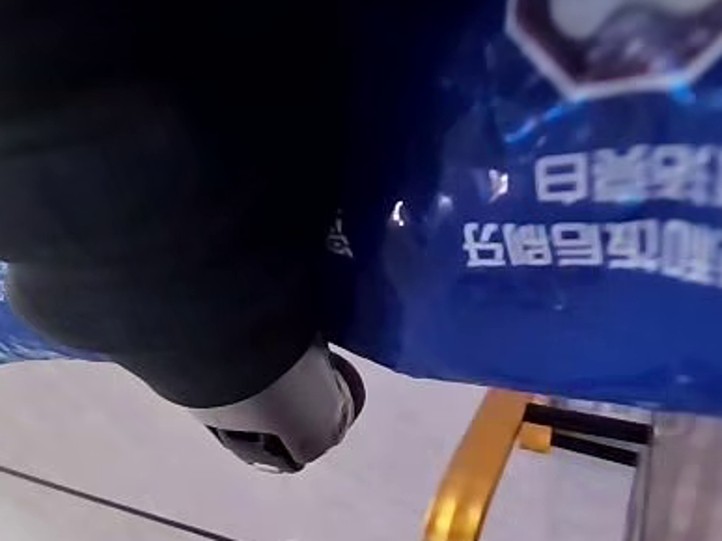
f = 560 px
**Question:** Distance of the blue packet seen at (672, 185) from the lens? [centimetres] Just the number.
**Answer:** 6.0

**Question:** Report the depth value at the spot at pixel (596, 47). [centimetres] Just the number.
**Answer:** 6.0

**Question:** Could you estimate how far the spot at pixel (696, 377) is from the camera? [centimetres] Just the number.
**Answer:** 6.3

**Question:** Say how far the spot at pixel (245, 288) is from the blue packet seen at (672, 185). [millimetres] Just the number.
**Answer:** 46

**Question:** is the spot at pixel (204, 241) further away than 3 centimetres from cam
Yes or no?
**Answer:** yes

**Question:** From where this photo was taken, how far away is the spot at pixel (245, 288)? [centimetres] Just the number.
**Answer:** 6.4

